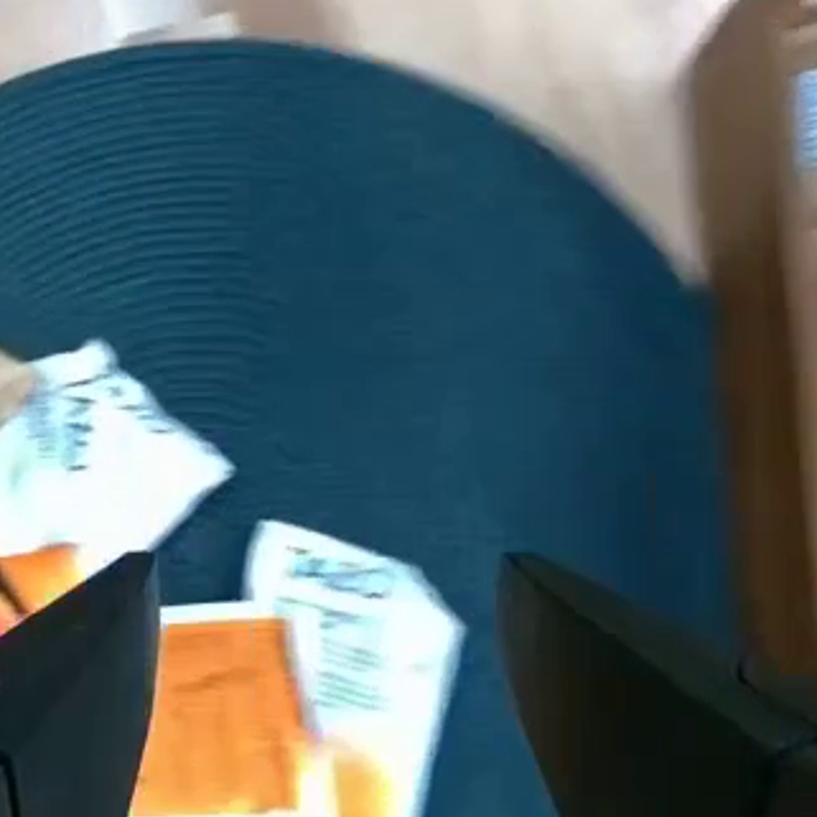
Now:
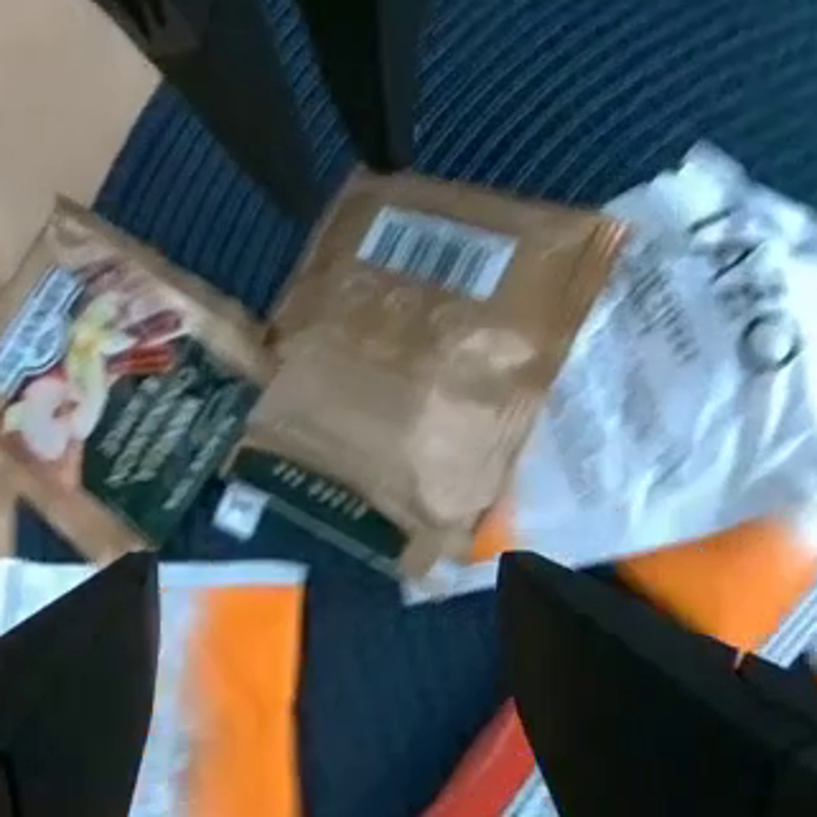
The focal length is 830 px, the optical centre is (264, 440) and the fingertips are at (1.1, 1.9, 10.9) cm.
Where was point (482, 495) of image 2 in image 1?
out of view
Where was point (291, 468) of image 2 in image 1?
out of view
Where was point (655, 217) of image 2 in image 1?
[55, 374]
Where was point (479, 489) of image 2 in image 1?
out of view
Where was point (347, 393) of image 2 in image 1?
out of view
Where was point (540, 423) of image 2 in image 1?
out of view
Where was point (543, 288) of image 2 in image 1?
out of view
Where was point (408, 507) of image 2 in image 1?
out of view
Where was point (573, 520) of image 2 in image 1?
out of view
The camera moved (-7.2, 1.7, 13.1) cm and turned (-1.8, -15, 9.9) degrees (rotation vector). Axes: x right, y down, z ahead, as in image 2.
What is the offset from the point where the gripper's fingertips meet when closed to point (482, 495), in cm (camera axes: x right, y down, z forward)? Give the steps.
Match in image 1: out of view, so can't triangulate
Depth: about 15.3 cm
Right of the camera = (x - centre x) * depth / focal length = (482 - 264) * 15.3 / 830 = 4.0 cm
Down from the camera = (y - centre y) * depth / focal length = (495 - 440) * 15.3 / 830 = 1.0 cm
Offset = (right, down, depth) - fingertips = (4.0, 1.0, 15.3) - (1.1, 1.9, 10.9) = (2.9, -0.9, 4.4) cm
Between the fingers? no
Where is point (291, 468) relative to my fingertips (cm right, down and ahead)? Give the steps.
Match in image 1: out of view, so can't triangulate
Depth: about 17.3 cm
Right of the camera = (x - centre x) * depth / focal length = (291 - 264) * 17.3 / 830 = 0.6 cm
Down from the camera = (y - centre y) * depth / focal length = (468 - 440) * 17.3 / 830 = 0.6 cm
Offset = (right, down, depth) - fingertips = (0.6, 0.6, 17.3) - (1.1, 1.9, 10.9) = (-0.5, -1.3, 6.4) cm
Between the fingers? no
